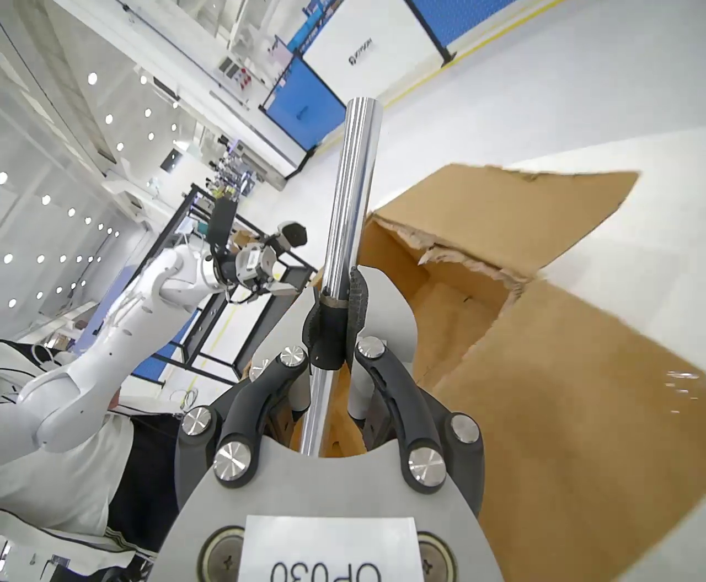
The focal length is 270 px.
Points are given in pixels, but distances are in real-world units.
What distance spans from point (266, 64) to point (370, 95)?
1.746m

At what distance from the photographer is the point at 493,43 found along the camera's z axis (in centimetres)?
197.6

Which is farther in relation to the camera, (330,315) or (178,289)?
(178,289)

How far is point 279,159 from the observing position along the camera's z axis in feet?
14.511

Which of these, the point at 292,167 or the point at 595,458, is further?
the point at 292,167

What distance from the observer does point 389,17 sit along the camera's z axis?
2349mm

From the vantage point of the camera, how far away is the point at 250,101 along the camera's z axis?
3.955 m

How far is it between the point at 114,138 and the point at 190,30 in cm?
244.7

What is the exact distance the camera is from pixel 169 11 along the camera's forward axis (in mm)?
3111

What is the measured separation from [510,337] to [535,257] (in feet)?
0.210

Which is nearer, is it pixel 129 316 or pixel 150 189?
pixel 129 316

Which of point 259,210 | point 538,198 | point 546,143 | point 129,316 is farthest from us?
point 259,210

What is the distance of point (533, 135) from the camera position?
3.980ft

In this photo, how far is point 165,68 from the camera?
333.2cm

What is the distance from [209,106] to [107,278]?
3901 mm

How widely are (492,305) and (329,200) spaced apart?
2.758 meters

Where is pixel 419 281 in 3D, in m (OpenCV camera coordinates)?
(0.139, -0.008, 0.438)

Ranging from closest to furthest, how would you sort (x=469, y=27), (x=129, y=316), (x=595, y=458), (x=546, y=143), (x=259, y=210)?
(x=595, y=458) → (x=129, y=316) → (x=546, y=143) → (x=469, y=27) → (x=259, y=210)

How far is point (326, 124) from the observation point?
3919 millimetres

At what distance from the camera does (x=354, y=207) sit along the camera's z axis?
114 millimetres

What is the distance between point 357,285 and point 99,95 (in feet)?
19.293

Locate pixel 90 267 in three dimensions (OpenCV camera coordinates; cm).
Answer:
(-471.6, -39.2, 506.7)

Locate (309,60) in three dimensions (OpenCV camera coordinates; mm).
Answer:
(-304, -2797, 3120)
